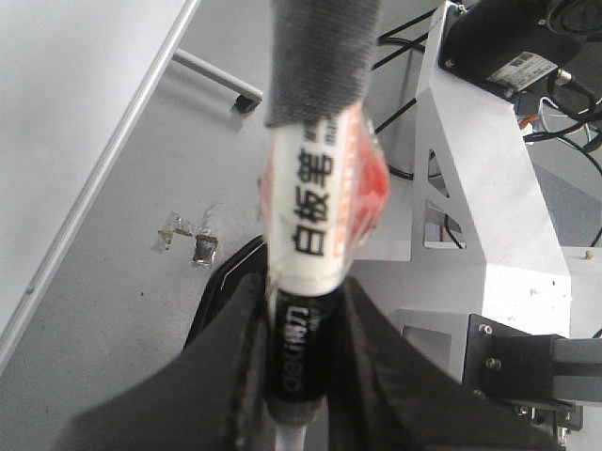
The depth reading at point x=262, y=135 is 1253 millimeters.
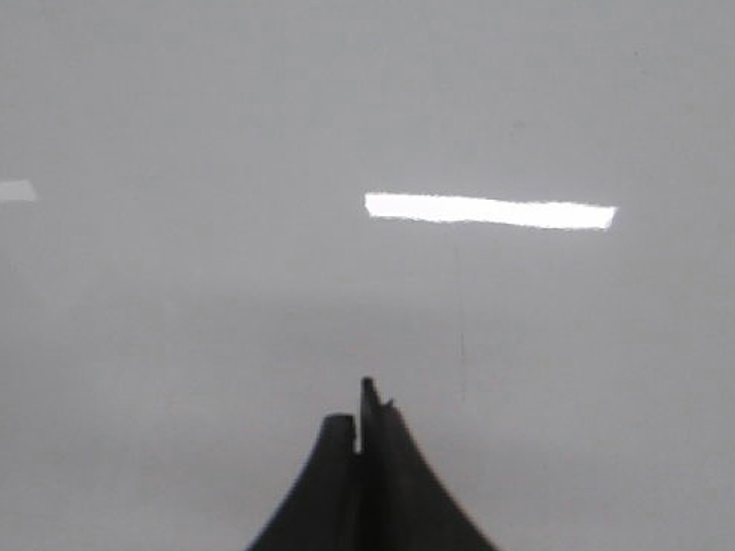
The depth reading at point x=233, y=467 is 313 millimeters.
